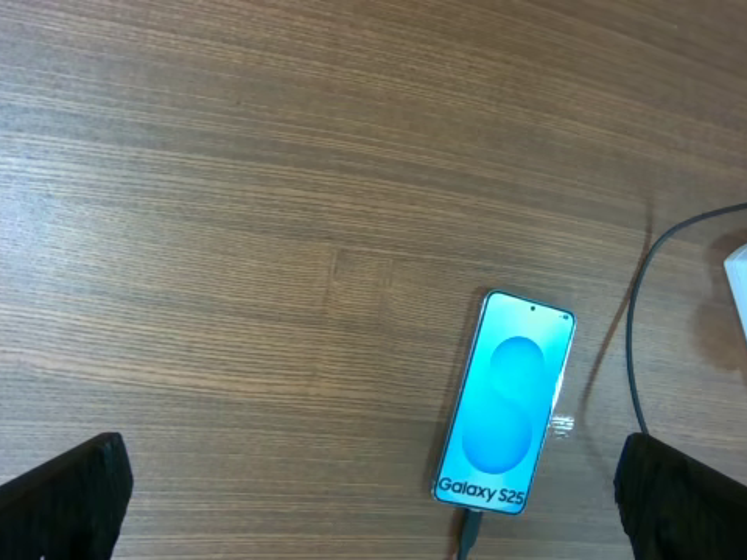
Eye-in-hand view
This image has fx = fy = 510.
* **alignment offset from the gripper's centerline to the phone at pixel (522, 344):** 0.10 meters right; 0.12 meters down
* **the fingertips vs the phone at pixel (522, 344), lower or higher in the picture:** lower
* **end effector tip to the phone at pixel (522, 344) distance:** 0.26 meters
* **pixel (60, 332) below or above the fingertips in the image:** above
